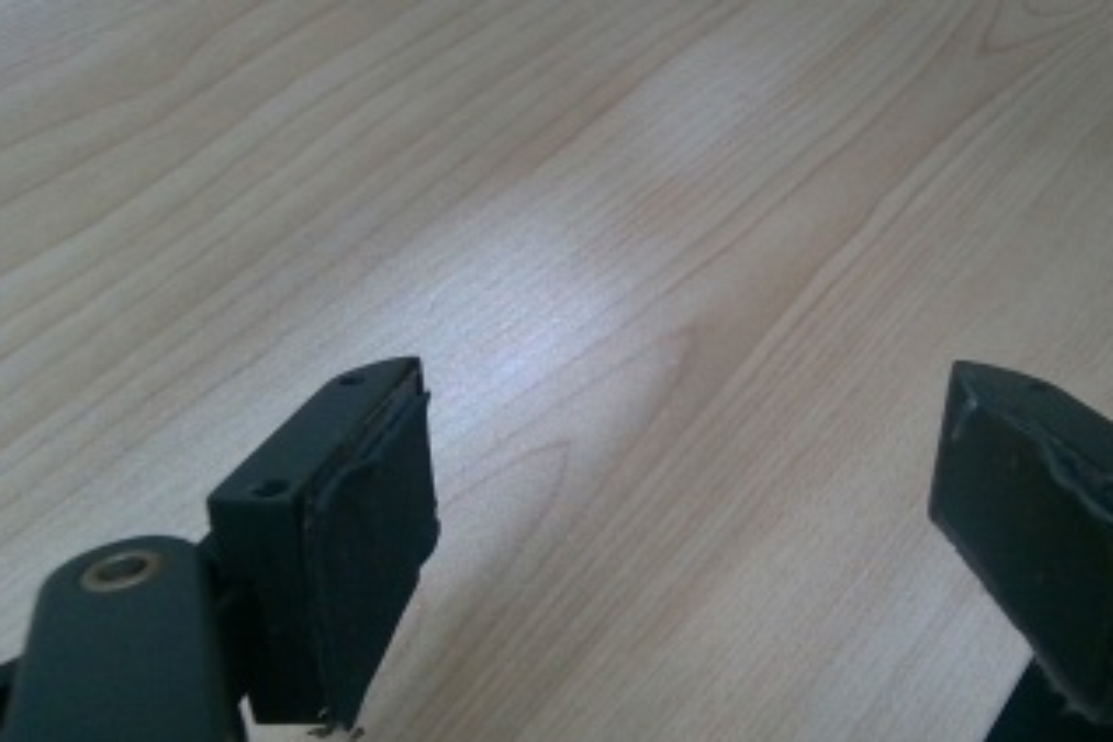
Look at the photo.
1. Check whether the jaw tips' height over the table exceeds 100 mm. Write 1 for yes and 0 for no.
0
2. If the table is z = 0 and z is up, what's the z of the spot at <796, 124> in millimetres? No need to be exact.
0
